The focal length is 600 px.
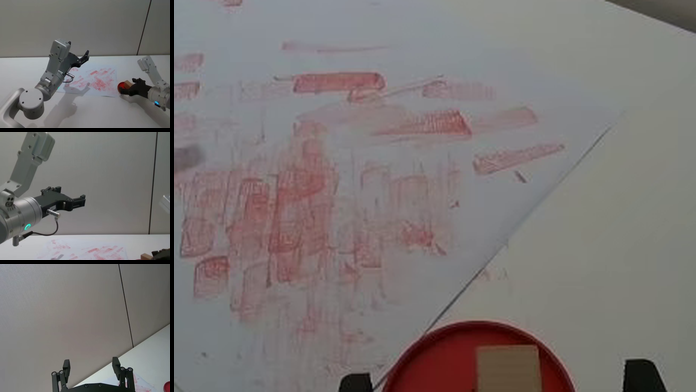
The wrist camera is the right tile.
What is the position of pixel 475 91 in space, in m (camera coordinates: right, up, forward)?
(0.020, 0.049, 0.286)

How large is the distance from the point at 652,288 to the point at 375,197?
0.388ft

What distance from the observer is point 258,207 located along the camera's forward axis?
24.8 centimetres

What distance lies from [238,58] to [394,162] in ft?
0.329

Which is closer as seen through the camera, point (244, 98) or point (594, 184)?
point (594, 184)

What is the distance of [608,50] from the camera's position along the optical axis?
0.980ft

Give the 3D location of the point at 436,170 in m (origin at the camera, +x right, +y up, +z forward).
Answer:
(0.001, 0.011, 0.260)

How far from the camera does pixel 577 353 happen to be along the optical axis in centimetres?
21.2

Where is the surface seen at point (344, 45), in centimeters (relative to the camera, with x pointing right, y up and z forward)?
(-4.4, 7.4, 30.4)

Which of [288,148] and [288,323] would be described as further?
[288,148]

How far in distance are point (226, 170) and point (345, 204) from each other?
5.4cm

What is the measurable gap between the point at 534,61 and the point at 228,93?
14.6 centimetres

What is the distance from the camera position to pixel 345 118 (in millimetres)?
276

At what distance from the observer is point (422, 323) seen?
0.218 metres

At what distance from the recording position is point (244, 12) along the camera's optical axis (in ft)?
1.043

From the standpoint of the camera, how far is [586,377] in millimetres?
206

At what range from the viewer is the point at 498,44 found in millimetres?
304

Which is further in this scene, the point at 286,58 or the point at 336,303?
the point at 286,58

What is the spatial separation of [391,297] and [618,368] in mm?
88

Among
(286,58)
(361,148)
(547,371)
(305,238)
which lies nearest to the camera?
(547,371)

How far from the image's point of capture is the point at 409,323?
0.218 meters

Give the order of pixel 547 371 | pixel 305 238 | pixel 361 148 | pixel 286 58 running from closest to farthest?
1. pixel 547 371
2. pixel 305 238
3. pixel 361 148
4. pixel 286 58
